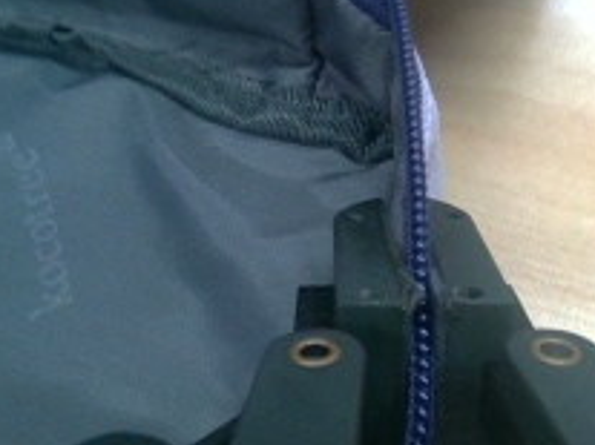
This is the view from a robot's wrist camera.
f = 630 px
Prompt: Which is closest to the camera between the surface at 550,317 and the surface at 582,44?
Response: the surface at 550,317

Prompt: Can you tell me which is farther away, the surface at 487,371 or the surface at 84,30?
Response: the surface at 84,30

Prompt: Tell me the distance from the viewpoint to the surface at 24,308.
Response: 11.5 cm

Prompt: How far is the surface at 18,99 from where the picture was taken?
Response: 15.3 cm

